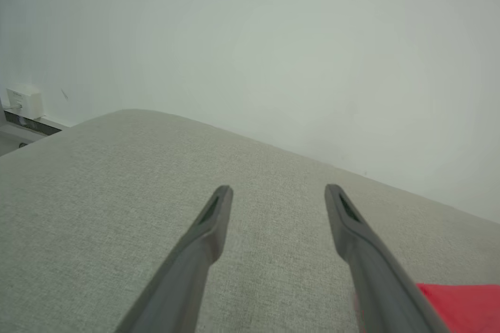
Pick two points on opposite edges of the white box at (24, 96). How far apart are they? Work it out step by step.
Physical span ≈ 10.9 cm
Edges: (24, 84), (25, 117)
Span in pixels = √((25 - 24)² + (117 - 84)²) = 33 px
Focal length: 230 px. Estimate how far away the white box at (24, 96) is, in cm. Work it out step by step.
Depth = focal length · physical span / span in pixels = 230 · 10.9 / 33 = 76.0 cm
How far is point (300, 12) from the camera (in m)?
0.561
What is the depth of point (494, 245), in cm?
36.6
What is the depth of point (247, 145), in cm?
41.9
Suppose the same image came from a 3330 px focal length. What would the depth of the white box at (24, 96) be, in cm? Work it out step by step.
Depth = focal length · physical span / span in pixels = 3330 · 10.9 / 33 = 1099.9 cm
